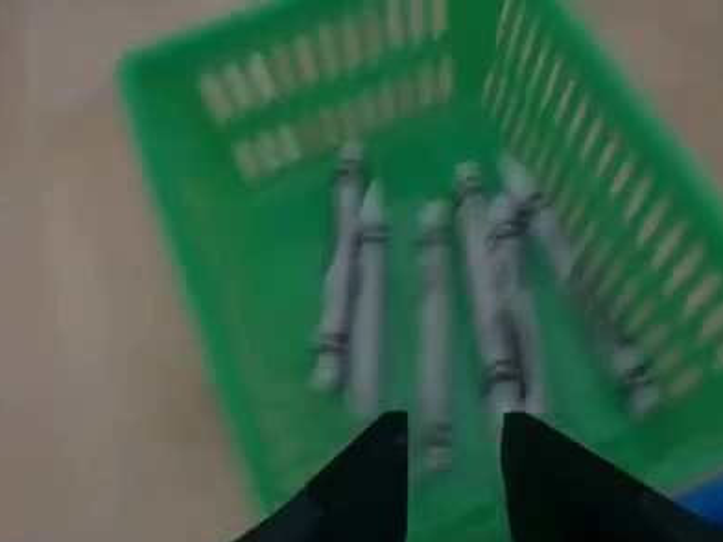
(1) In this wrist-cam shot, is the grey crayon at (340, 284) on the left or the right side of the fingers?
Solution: I'd say left.
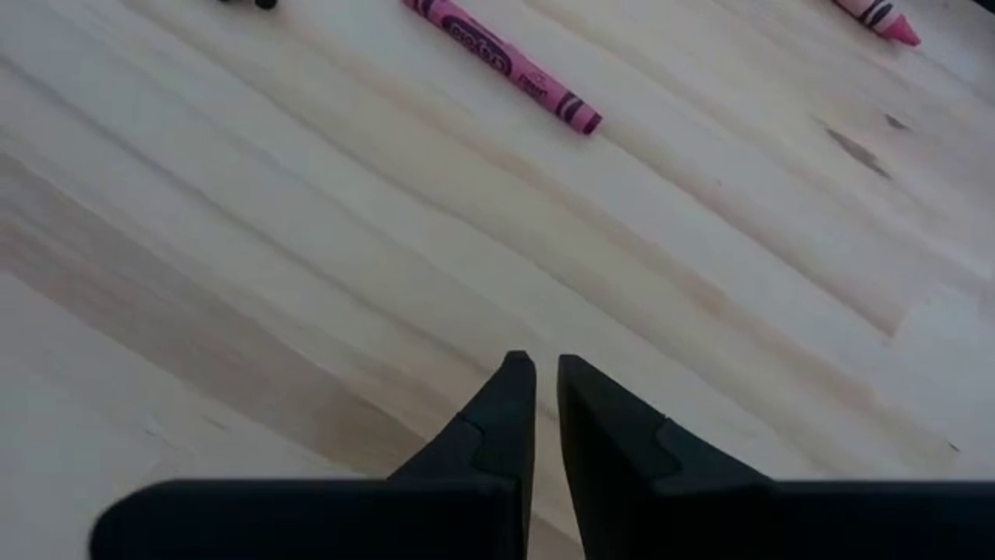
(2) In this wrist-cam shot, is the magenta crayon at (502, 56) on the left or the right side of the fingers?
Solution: I'd say left.
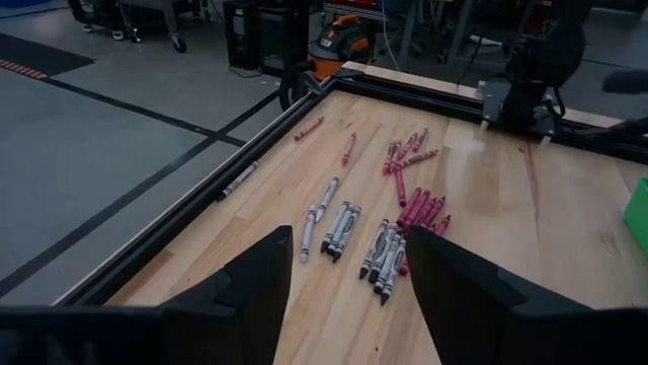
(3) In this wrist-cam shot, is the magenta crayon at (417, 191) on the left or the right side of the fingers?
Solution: I'd say right.
